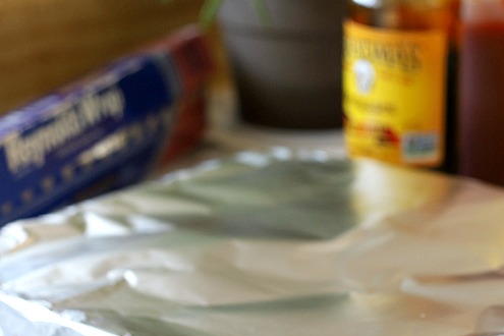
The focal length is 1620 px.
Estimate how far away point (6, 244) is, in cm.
86.0
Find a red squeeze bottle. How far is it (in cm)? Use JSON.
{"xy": [491, 56], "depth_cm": 104.2}
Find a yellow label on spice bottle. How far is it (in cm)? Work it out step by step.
Location: (395, 94)
Edges: (385, 29), (405, 164)
Size in pixels = sqrt((405 - 385)^2 + (164 - 29)^2) = 136 px
Real size: about 8.3 cm
Depth = focal length * real size / size in pixels = 1620 * 8.3 / 136 = 98.9 cm
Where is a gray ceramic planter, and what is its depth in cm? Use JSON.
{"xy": [287, 52], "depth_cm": 113.0}
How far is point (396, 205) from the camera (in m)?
0.922
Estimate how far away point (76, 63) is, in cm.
116.8
